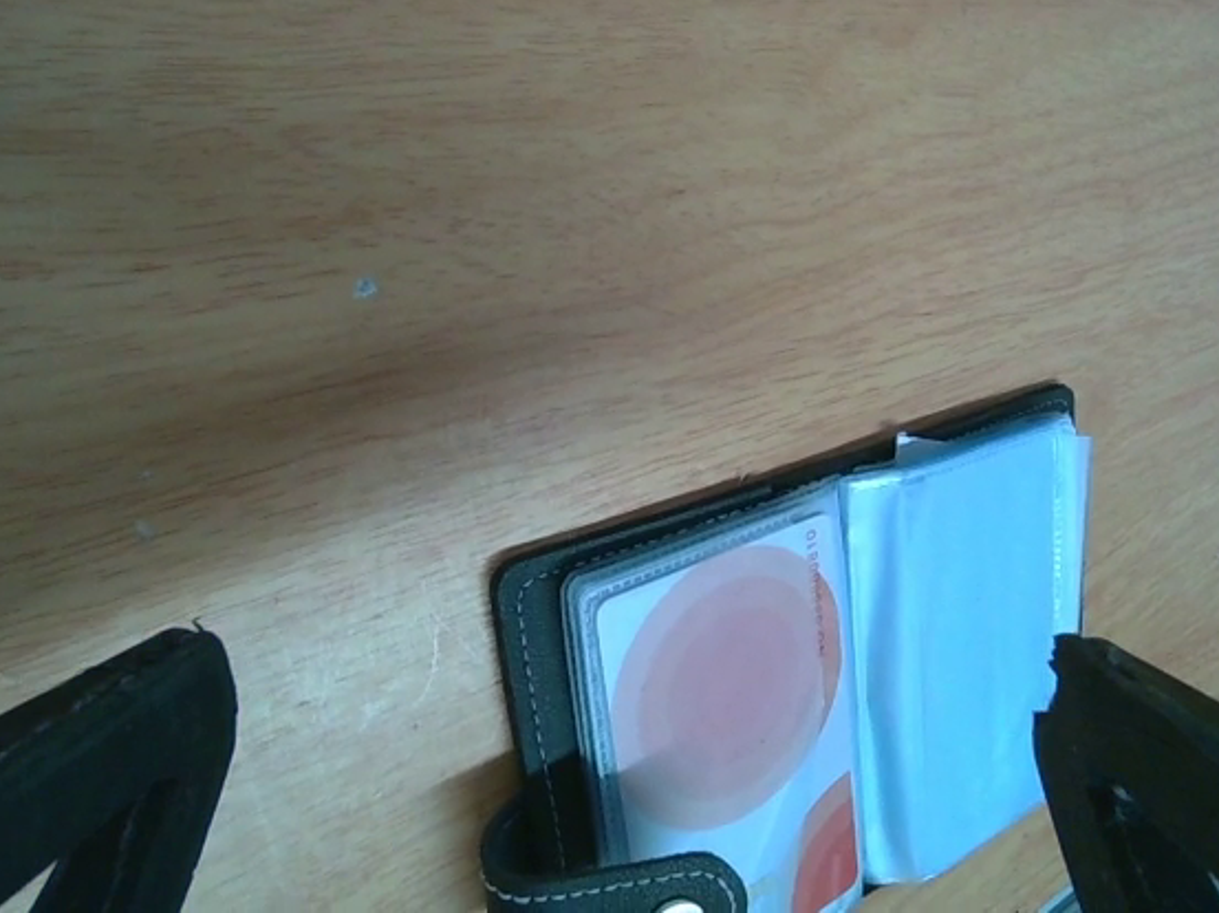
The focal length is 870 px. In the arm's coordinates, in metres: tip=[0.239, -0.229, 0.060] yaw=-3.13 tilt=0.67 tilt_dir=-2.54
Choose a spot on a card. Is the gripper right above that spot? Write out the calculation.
Card: at (710, 649)
Going straight down, the gripper lands at: (458, 560)
Gap right in the picture ~ 0.044 m
Gap up in the picture ~ -0.021 m
Picture right, in the arm's axes = (cos(yaw), sin(yaw)) = (cos(-3.13), sin(-3.13)) = (-1.000, -0.012)
Picture up, in the arm's axes = (-sin(yaw), cos(yaw)) = (0.012, -1.000)
Move = gap right * picture right + gap up * picture up = 0.044 * (-1.000, -0.012) + (-0.021) * (0.012, -1.000) = (-0.044, 0.020) m
Goal = tip + move = (0.239, -0.229) + (-0.044, 0.020) = (0.195, -0.209) m
Length of the move = sqrt((-0.044)**2 + 0.020**2) = 0.048 m
Lined up (within 0.02 m)? 0.048 >= 0.02, so no
